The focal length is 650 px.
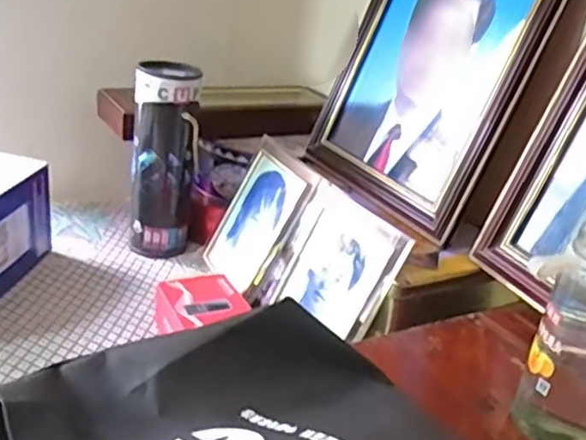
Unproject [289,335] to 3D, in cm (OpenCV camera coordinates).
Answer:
(-0.3, 8.4, 46.9)

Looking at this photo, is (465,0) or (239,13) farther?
(239,13)

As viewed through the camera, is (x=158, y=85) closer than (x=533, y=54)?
No

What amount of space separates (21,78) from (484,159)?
0.906m

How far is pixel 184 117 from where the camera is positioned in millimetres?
941

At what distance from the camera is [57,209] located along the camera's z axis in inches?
43.14

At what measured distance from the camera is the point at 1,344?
30.38 inches

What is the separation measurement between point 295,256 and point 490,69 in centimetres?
32.7

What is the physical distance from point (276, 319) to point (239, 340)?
0.030 m

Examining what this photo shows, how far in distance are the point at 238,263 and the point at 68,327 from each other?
0.781ft

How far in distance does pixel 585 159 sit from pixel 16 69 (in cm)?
101.3

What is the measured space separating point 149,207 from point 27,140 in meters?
0.469

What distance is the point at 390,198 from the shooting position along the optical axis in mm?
886

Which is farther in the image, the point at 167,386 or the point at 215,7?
the point at 215,7

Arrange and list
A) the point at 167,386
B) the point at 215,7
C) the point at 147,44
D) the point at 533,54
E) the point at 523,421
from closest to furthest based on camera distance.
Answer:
the point at 167,386
the point at 523,421
the point at 533,54
the point at 215,7
the point at 147,44

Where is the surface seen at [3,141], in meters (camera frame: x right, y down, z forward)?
(-0.559, -0.152, 1.265)

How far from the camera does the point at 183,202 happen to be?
3.307 ft

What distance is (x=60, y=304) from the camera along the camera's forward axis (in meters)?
0.869

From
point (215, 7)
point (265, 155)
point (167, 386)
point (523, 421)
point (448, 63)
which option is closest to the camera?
point (167, 386)

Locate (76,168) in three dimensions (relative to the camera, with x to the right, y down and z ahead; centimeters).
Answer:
(-46.8, -11.1, 141.6)

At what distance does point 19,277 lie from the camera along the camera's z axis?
892 millimetres

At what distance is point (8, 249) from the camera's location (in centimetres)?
85.6

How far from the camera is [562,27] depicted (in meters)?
0.715
